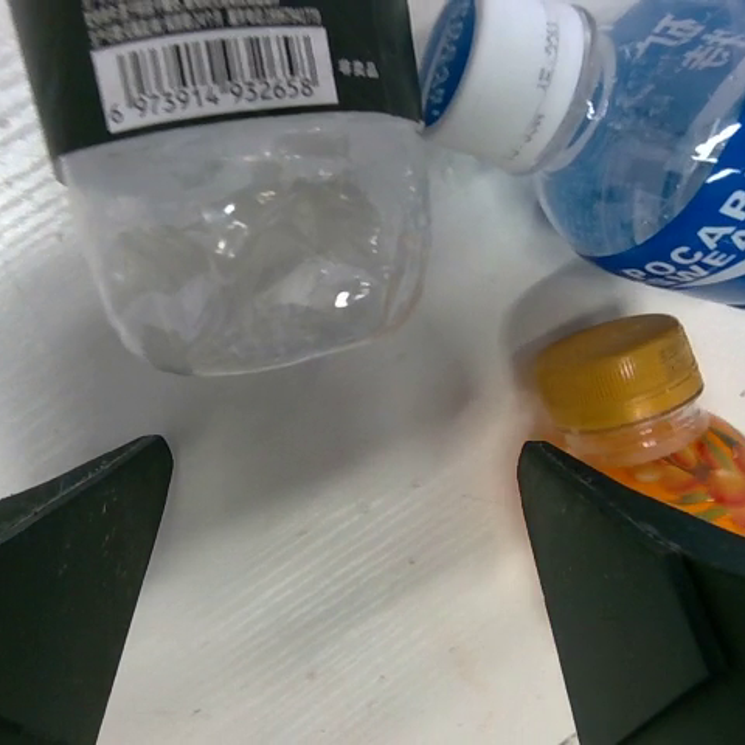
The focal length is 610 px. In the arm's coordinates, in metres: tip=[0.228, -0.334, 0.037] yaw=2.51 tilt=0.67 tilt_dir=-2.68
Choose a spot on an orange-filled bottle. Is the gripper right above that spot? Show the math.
Orange-filled bottle: at (618, 384)
Going straight down, the gripper lands at: (328, 432)
Error right in the picture ≈ 0.063 m
Error up in the picture ≈ 0.017 m
Picture right, in the arm's axes = (cos(yaw), sin(yaw)) = (cos(2.51), sin(2.51)) = (-0.807, 0.590)
Picture up, in the arm's axes = (-sin(yaw), cos(yaw)) = (-0.590, -0.807)
Move = error right × picture right + error up × picture up = 0.063 × (-0.807, 0.590) + 0.017 × (-0.590, -0.807) = (-0.061, 0.023) m
Goal = tip + move = (0.228, -0.334) + (-0.061, 0.023) = (0.167, -0.311) m
Length of the move = √((-0.061)² + 0.023²) = 0.065 m
Lined up (within 0.02 m)? 0.065 ≥ 0.02, so no
